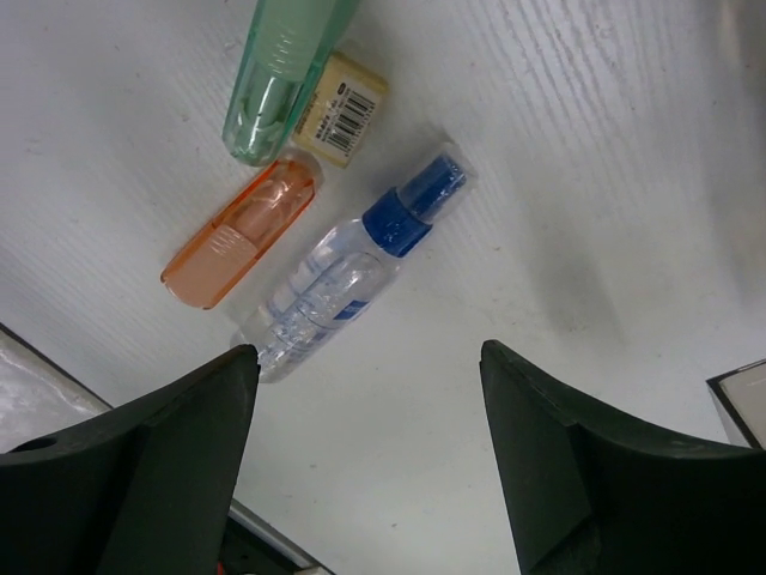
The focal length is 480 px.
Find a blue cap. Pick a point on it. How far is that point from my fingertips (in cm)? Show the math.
Where the fingertips would meet: pixel (368, 352), depth ≈ 14.9 cm
Blue cap: pixel (400, 218), depth ≈ 17.2 cm
Ahead = object depth - fingertip depth = 17.2 - 14.9 = 2.3 cm
Right of the fingertips ≈ 1.1 cm
Down from the fingertips ≈ -4.5 cm
Total distance = sqrt(ahead^2 + right^2 + down^2) = sqrt(2.3^2 + 1.1^2 + (-4.5)^2) = 5.2 cm
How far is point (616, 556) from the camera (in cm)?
6.7
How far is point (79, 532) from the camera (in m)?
0.063
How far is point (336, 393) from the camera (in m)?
0.262
